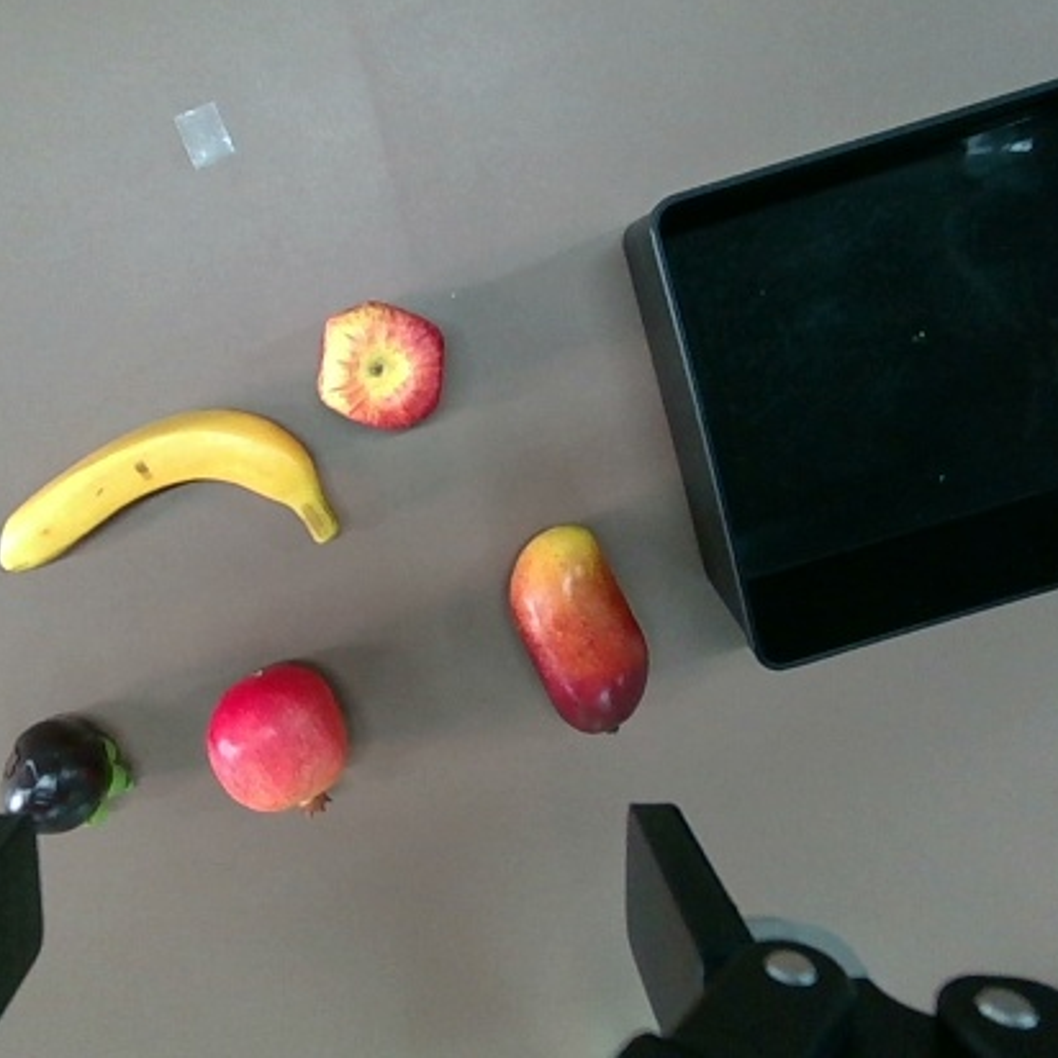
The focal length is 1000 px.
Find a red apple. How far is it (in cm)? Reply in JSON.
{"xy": [381, 350], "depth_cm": 50.0}
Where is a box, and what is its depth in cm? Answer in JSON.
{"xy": [936, 332], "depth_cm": 56.4}
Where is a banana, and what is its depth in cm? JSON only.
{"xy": [222, 442], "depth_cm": 53.5}
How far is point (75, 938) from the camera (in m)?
0.625
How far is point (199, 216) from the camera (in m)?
0.546
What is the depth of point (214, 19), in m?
0.527
